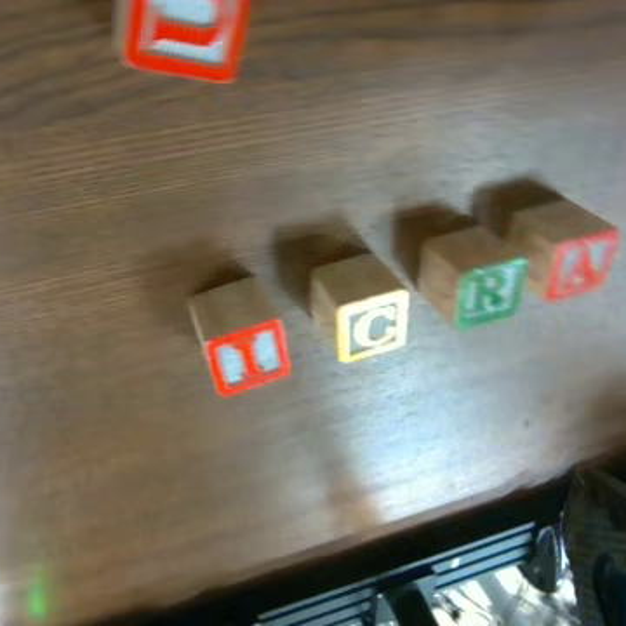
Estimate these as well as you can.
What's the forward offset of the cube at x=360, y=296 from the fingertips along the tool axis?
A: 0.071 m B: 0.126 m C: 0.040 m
B
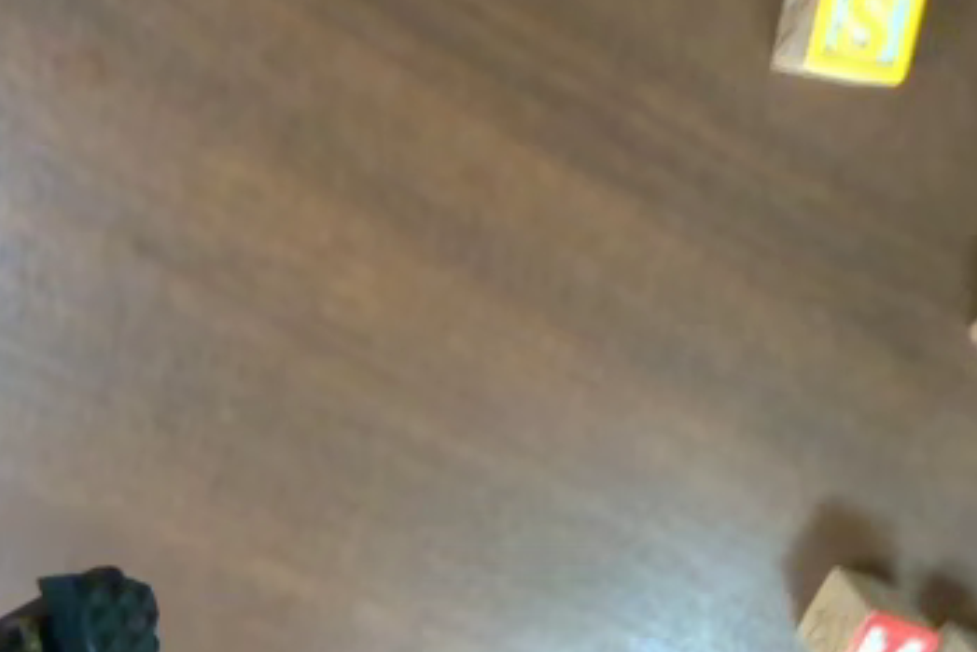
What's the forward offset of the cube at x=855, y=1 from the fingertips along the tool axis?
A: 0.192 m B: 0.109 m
A
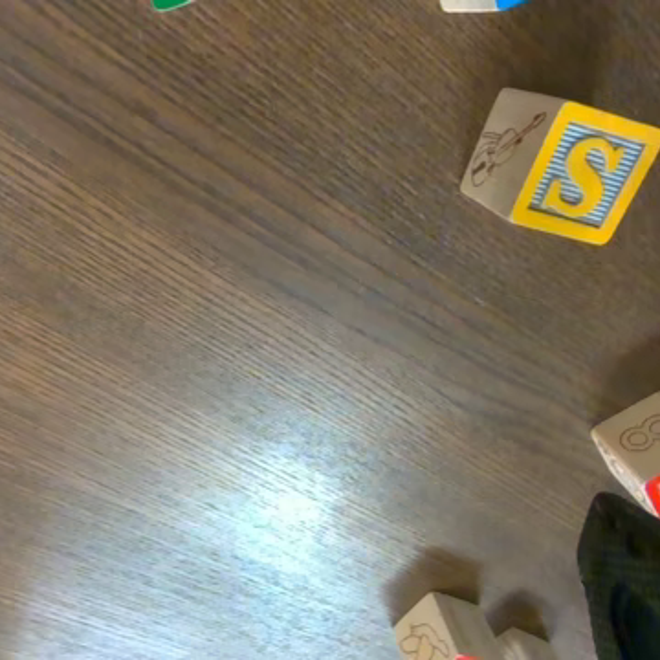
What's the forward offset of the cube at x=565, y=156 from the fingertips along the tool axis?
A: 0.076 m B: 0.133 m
A
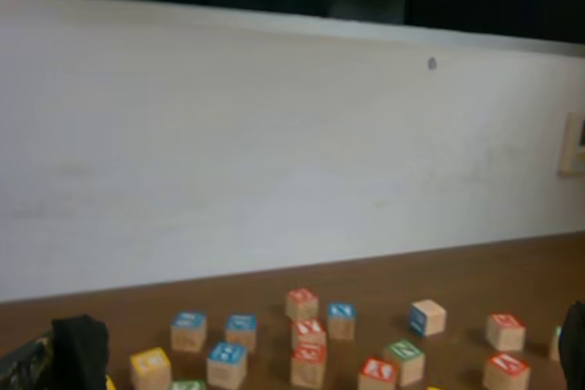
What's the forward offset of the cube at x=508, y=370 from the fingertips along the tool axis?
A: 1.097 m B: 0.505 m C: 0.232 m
C
